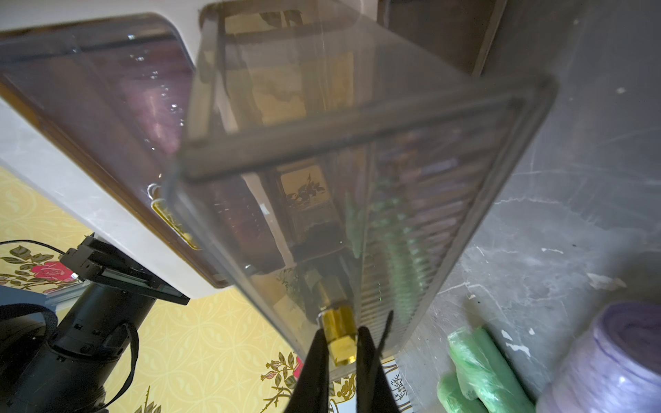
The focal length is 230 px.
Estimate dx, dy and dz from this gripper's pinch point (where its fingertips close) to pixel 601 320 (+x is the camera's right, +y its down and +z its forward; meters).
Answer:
(0.112, -0.006, 0.004)

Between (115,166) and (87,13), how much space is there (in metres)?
0.069

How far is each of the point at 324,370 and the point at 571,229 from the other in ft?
0.478

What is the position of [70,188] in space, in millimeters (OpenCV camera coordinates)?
(-146, -10, 127)

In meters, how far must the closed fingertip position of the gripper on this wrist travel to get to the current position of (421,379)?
0.451

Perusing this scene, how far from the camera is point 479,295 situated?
0.214 m

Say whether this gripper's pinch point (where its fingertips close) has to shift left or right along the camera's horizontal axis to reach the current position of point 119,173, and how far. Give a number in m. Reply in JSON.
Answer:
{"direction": "left", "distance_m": 0.125}

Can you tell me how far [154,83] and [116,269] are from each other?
0.196 meters

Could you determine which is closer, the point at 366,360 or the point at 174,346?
the point at 366,360

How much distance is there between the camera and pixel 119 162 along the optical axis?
0.129m

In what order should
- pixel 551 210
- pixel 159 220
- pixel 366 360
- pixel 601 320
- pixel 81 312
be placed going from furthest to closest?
pixel 81 312 > pixel 159 220 > pixel 551 210 > pixel 601 320 > pixel 366 360

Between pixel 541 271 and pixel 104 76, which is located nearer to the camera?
pixel 104 76

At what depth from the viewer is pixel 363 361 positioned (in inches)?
2.90

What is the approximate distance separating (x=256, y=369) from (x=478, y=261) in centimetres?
72.2

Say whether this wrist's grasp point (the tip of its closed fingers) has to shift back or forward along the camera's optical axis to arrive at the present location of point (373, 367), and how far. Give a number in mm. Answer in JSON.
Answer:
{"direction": "back", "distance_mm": 24}

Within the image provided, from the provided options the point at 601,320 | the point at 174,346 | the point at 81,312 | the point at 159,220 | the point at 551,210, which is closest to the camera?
the point at 601,320

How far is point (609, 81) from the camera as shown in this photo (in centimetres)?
9.7

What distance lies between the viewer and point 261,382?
66.8 cm

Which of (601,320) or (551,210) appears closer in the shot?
(601,320)

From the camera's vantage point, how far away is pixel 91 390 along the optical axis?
23.1 centimetres

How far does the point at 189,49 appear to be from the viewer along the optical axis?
0.334 ft

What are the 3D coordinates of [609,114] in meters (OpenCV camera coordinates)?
(0.117, -0.038, 0.100)

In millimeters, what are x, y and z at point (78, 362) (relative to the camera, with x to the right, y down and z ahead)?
(-243, 135, 218)

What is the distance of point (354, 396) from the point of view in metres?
0.645

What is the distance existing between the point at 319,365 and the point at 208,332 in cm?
83.0

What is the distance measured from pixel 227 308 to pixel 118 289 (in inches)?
23.67

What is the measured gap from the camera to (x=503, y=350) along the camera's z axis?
7.94 inches
